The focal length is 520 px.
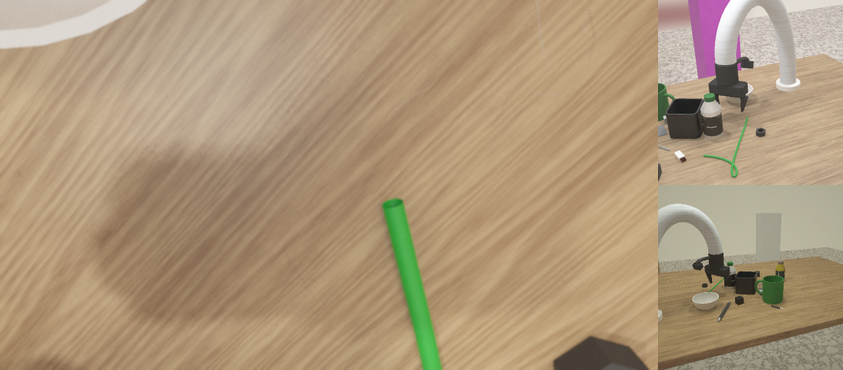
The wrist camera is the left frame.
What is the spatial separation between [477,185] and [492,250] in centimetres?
2.3

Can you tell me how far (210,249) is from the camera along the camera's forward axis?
15.8cm

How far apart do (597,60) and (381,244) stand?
0.256 feet

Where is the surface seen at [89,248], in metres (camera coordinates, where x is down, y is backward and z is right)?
(0.019, -0.157, -0.072)

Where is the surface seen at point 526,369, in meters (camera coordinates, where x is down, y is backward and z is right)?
(0.063, -0.178, 0.067)

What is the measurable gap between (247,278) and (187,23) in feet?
0.249

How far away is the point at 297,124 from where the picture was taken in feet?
0.476

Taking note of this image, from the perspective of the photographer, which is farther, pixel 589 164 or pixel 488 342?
pixel 488 342

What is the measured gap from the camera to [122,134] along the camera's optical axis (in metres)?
0.145

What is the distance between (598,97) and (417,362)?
10.0 centimetres

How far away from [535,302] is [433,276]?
0.115ft

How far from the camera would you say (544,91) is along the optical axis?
14.4 cm

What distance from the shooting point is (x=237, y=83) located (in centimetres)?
14.1

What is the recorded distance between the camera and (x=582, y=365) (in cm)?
16.7

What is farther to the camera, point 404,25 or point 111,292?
point 111,292

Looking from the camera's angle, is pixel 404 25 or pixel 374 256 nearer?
pixel 404 25

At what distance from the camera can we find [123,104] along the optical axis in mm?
142

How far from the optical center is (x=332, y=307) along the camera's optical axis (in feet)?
0.548

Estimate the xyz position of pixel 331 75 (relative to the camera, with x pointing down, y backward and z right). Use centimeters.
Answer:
(-2.9, -14.1, 0.1)

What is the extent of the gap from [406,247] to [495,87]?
51mm

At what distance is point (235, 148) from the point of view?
0.147 meters
